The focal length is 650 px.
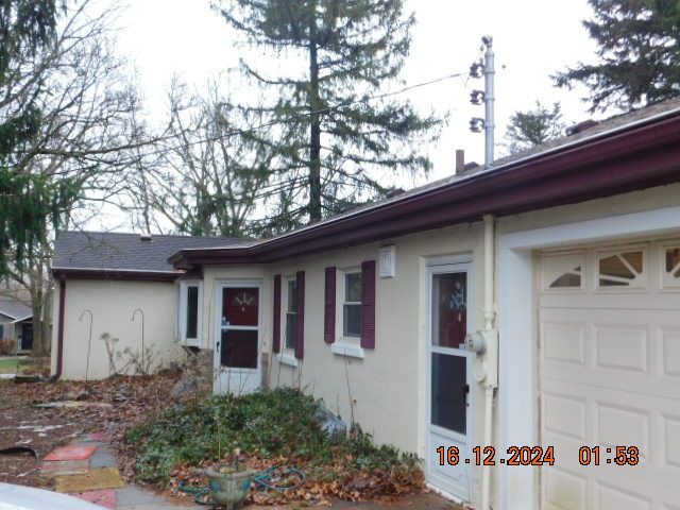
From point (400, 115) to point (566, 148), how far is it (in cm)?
1849

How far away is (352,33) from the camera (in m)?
22.2

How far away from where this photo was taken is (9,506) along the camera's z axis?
2885mm

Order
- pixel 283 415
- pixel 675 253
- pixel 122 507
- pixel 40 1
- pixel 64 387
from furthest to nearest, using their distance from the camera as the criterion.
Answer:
pixel 64 387 > pixel 40 1 > pixel 283 415 > pixel 122 507 > pixel 675 253

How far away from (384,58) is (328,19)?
88.5 inches

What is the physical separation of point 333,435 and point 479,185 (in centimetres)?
434

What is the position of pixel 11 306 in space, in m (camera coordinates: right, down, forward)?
(-28.14, 4.41, 56.00)

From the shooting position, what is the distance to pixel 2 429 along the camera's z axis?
31.8 ft

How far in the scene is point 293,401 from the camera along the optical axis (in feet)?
31.4

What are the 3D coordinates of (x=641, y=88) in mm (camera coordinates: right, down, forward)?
(9241, -5101, 20078)

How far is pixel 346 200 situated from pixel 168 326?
8314 millimetres

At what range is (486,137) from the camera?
816 cm

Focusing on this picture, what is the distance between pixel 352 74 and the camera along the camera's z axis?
22.0 metres

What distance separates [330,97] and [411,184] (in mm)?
4095

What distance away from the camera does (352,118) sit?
22.1m

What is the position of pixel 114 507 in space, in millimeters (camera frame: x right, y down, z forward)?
(-2050, 2291, 5941)

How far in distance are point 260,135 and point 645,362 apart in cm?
1876

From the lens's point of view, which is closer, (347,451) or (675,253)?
(675,253)

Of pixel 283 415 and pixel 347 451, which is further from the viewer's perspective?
pixel 283 415

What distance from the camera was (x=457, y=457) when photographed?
19.7 ft

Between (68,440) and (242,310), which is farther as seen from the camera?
(242,310)

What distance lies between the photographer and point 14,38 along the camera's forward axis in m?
10.5

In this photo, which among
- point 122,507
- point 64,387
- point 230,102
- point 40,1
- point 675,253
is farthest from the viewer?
point 230,102
